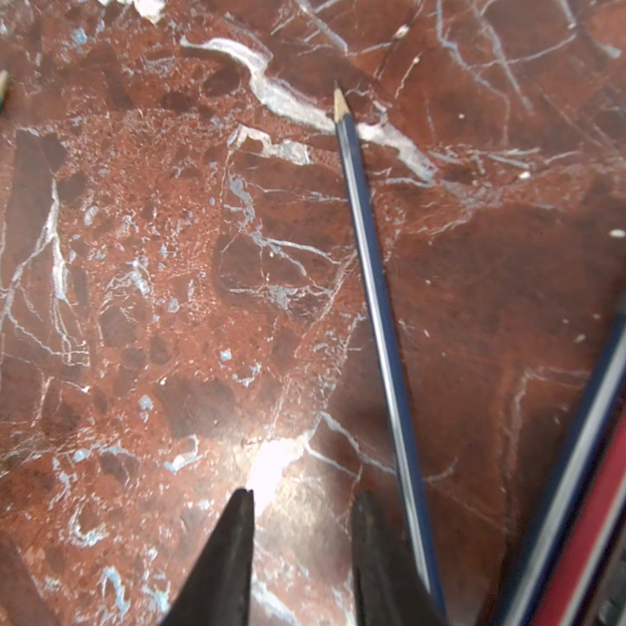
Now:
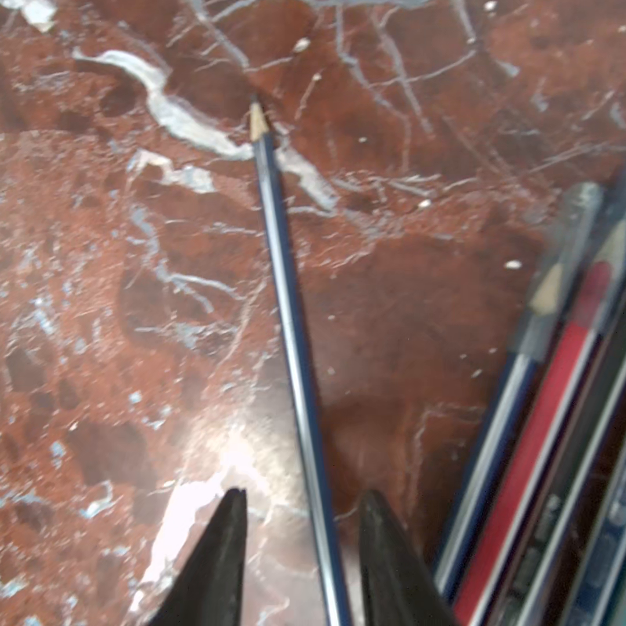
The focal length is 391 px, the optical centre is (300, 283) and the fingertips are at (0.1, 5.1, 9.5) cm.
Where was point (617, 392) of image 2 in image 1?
out of view
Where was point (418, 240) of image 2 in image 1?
[518, 209]
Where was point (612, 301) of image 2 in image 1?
out of view
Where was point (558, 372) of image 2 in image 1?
out of view
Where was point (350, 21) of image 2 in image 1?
[450, 10]
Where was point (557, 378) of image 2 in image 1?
out of view
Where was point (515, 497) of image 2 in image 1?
[623, 460]
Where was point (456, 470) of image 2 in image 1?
[557, 434]
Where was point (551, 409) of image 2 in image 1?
out of view
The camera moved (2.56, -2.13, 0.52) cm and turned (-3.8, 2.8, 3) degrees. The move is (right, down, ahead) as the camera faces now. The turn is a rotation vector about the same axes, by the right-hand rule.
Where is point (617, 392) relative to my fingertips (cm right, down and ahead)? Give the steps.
Match in image 1: out of view, so can't triangulate
Estimated depth ~ 10.0 cm
Right of the camera ~ 8.1 cm
Down from the camera ~ 2.6 cm
Offset = (right, down, depth) - fingertips = (8.1, 2.6, 10.0) - (0.1, 5.1, 9.5) = (8.0, -2.5, 0.5) cm
If I closed now, would that point be between the fingertips? no
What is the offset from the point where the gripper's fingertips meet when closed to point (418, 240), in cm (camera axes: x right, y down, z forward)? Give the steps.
Match in image 1: (518, 209)
Lens distortion: small
Without the rotation = (518, 209) rotated by (3.8, -2.8, -3) degrees = (492, 173)
Parallax in x = 492 - 418 = 74 px
Pixels from centre = 492 - 300 = 192 px
Depth = (focal length * move right - pixels from centre * move ahead) / parallax = (391 * 2.56 - 192 * 0.52) / 74 = (1000.96 - 99.84) / 74 = 901.12 / 74 = 12.2 cm
Right of the camera = (x - centre x) * depth / focal length = (418 - 300) * 12.2 / 391 = 3.7 cm
Down from the camera = (y - centre y) * depth / focal length = (240 - 283) * 12.2 / 391 = -1.3 cm
Offset = (right, down, depth) - fingertips = (3.7, -1.3, 12.2) - (0.1, 5.1, 9.5) = (3.6, -6.4, 2.7) cm
If I closed now, would that point be between the fingertips? no
